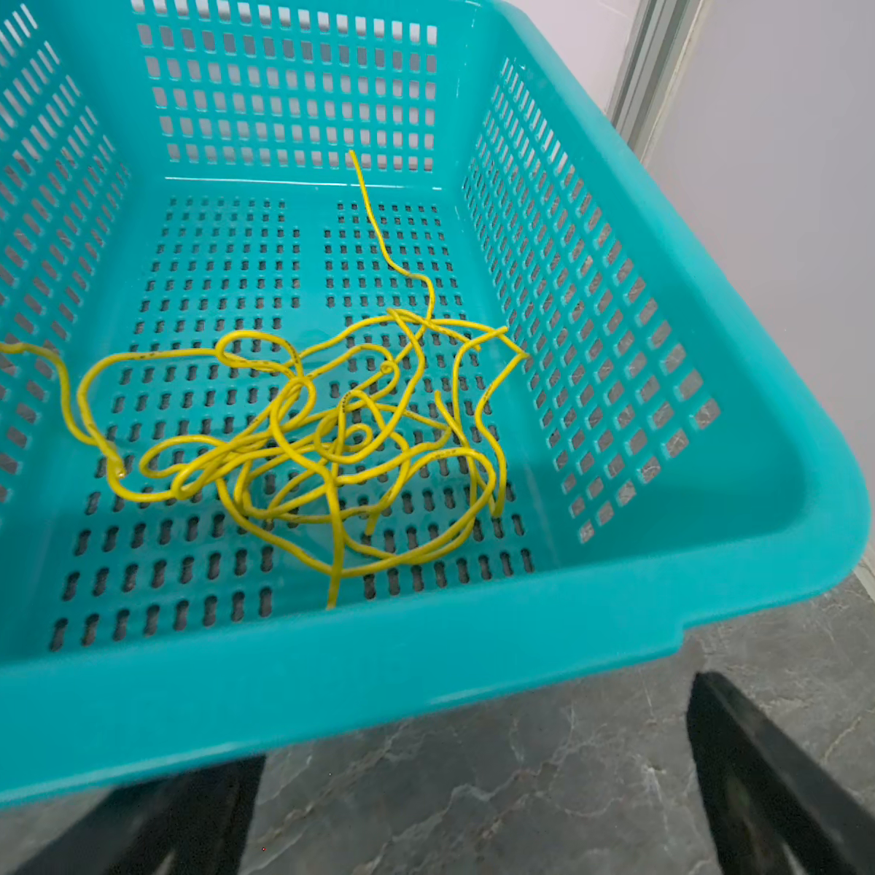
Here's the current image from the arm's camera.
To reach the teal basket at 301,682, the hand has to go left.
